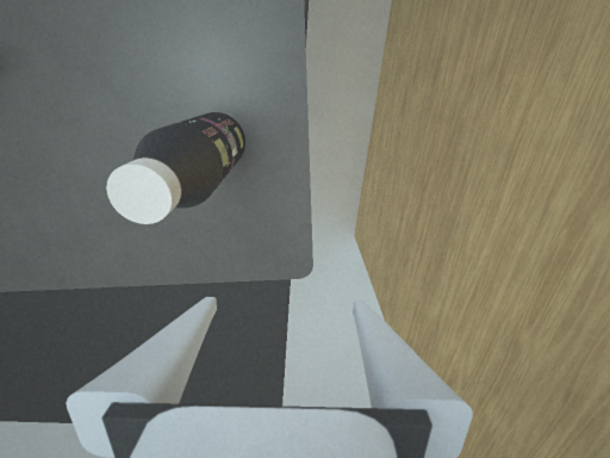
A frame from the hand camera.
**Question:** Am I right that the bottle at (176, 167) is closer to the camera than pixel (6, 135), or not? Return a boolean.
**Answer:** true

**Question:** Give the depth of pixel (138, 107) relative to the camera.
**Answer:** around 27.5 centimetres

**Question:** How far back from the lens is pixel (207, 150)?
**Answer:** around 18.3 centimetres

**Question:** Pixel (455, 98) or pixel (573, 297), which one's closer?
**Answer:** pixel (573, 297)

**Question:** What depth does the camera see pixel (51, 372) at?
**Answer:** around 42.0 centimetres

